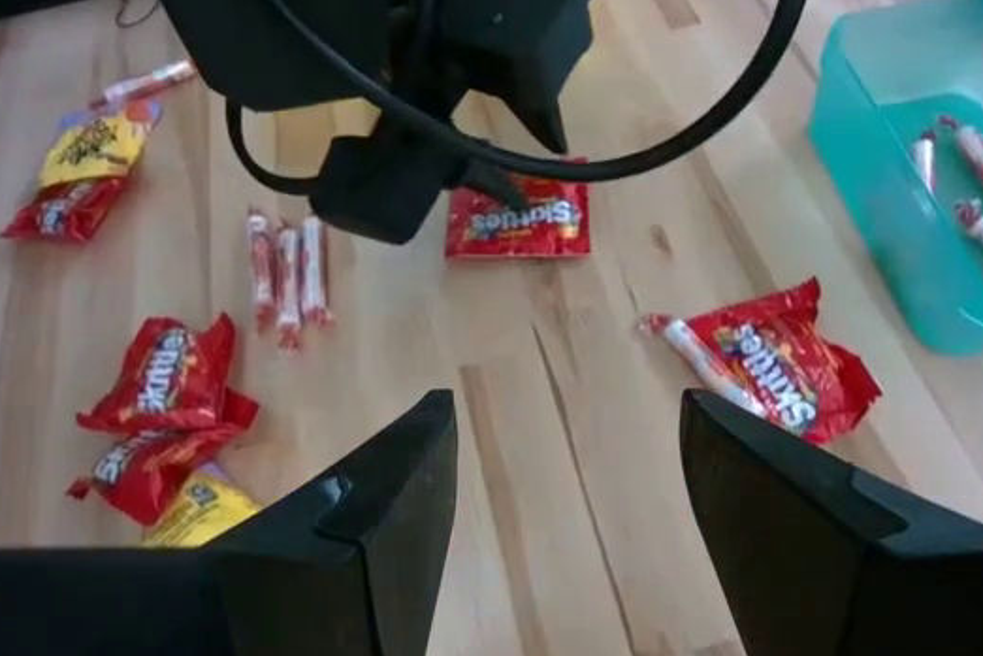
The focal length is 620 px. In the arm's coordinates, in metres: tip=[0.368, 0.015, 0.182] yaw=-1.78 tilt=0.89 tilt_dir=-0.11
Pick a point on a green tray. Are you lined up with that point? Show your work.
Green tray: pixel (906, 208)
Going straight down, the gripper lands at: (603, 574)
Gap right in the image ≈ 0.154 m
Gap up in the image ≈ 0.152 m
Image right, in the arm's axes = (cos(yaw), sin(yaw)) = (cos(-1.78), sin(-1.78)) = (-0.208, -0.978)
Image up, in the arm's axes = (-sin(yaw), cos(yaw)) = (0.978, -0.208)
Move = gap right * image right + gap up * image up = 0.154 * (-0.208, -0.978) + 0.152 * (0.978, -0.208) = (0.117, -0.182) m
New position = tip + move = (0.368, 0.015) + (0.117, -0.182) = (0.485, -0.167) m
Length of the move = sqrt(0.117^2 + (-0.182)^2) = 0.216 m
Lined up (within 0.02 m)? 0.216 >= 0.02, so no
